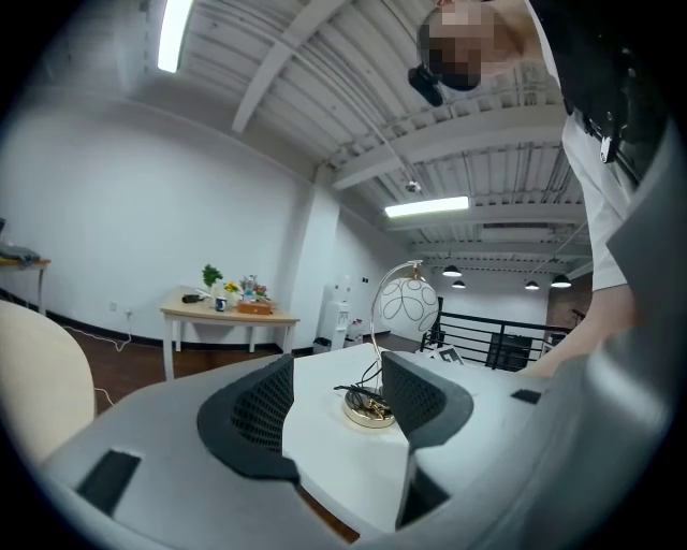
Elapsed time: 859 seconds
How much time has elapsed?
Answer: 859 seconds
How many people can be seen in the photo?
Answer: There is one person.
Please tell me the depth of the surface at (213, 357) as seen from the camera. (Unit: meters) Just the number.
Answer: 1.48
How far away does the surface at (322, 291) sit from the point where this was shot? (Unit: meters) Just the number.
Answer: 2.54
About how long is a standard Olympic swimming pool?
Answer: 50 metres
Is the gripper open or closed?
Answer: Open
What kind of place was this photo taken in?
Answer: A large indoor room, like an office or workshop
